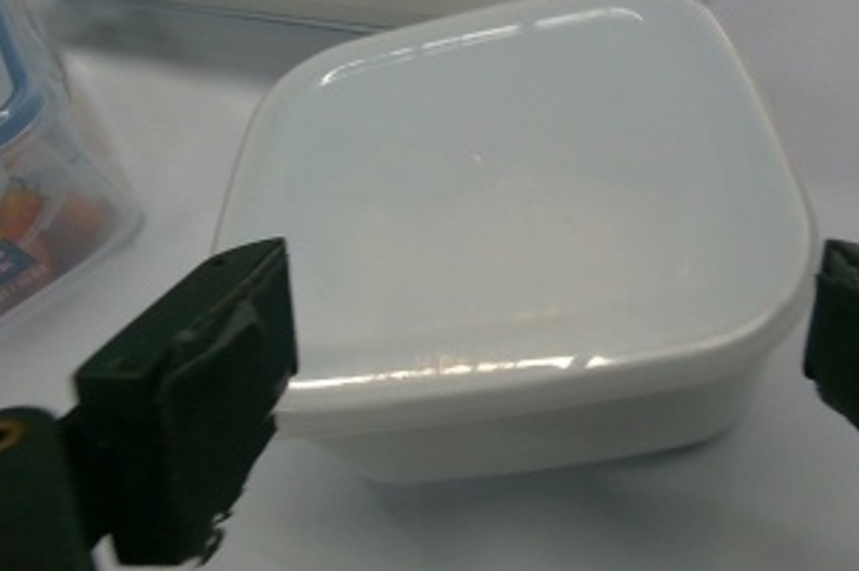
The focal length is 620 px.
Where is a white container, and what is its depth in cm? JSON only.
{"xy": [515, 175], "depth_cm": 14.3}
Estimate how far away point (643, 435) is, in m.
0.15
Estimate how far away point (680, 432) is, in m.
0.15
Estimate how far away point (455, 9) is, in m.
0.27
